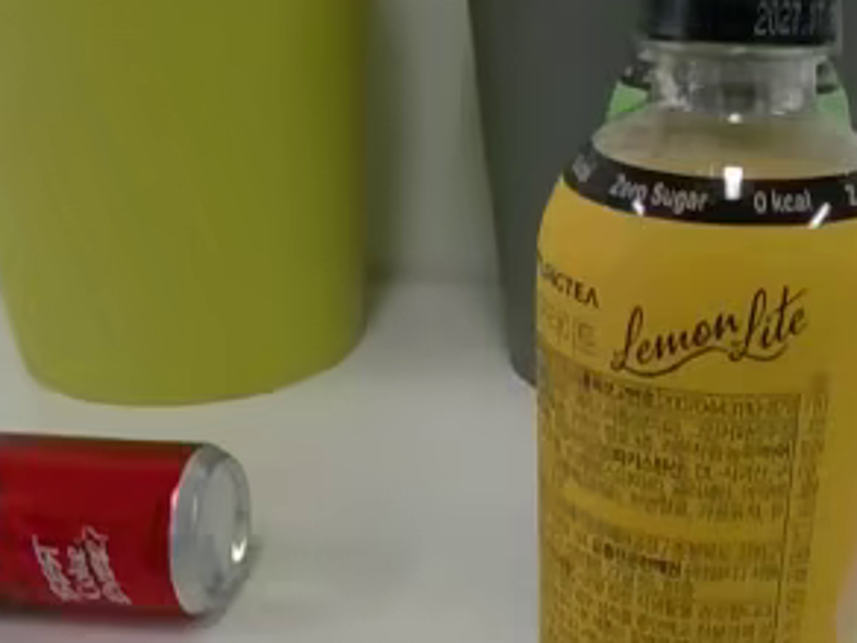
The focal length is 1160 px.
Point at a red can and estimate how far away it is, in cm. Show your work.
Location: (80, 521)
Edges: (81, 616), (91, 438)
Size in pixels = √((91 − 81)² + (616 − 438)²) = 178 px
Actual size ≈ 5.5 cm
Distance = focal length × actual size ÷ size in pixels = 1160 × 5.5 ÷ 178 = 35.8 cm
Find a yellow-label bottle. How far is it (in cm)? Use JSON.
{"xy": [708, 527], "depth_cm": 18.5}
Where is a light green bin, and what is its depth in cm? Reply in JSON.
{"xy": [148, 89], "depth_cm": 43.5}
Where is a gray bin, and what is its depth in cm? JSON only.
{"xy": [559, 60], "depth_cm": 43.2}
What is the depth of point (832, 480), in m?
0.185
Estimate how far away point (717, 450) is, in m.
0.179
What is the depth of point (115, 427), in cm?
48.4
